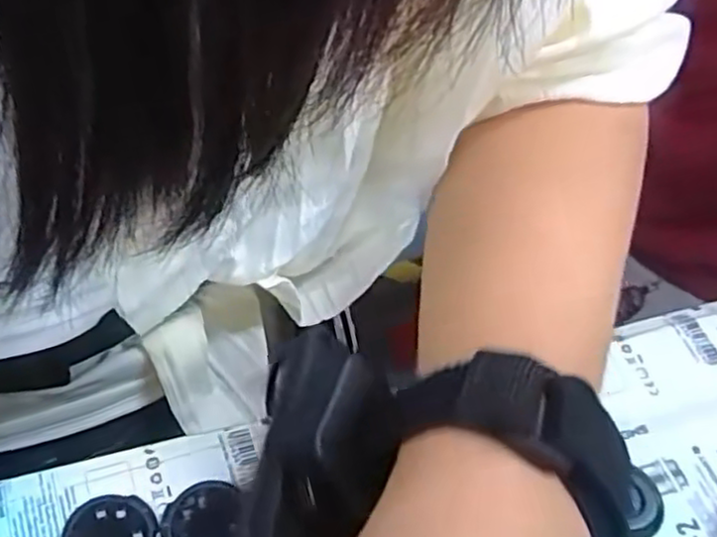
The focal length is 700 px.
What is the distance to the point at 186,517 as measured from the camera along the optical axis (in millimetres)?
216

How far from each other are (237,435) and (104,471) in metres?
0.048

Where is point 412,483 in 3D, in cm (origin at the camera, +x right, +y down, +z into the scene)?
(1.0, 4.4, 13.9)

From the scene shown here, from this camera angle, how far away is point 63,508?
21.2 cm

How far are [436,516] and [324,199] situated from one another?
0.121 m

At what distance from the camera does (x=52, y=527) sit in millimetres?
208

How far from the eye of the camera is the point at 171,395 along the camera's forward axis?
266 mm

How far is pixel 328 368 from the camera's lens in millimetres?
178

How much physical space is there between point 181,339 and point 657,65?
18.6cm

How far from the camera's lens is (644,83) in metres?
0.247

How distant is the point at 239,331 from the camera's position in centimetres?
28.8

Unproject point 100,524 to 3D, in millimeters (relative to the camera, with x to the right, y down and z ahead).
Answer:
(-85, 84, 210)

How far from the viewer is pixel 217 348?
28.5cm

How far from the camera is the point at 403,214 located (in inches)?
10.61

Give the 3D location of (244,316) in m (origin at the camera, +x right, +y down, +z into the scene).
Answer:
(-0.050, 0.021, 0.289)
